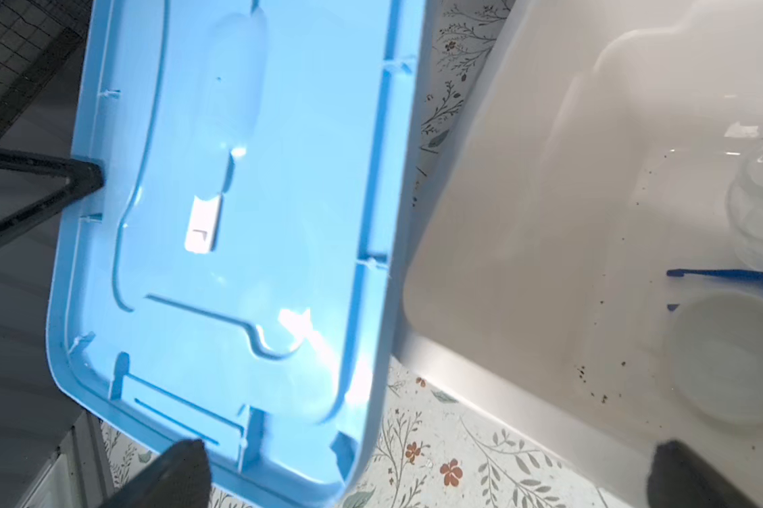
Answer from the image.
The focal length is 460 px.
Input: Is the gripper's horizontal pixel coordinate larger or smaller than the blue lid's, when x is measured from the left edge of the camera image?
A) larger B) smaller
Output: A
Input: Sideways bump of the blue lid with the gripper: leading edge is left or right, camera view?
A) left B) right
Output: A
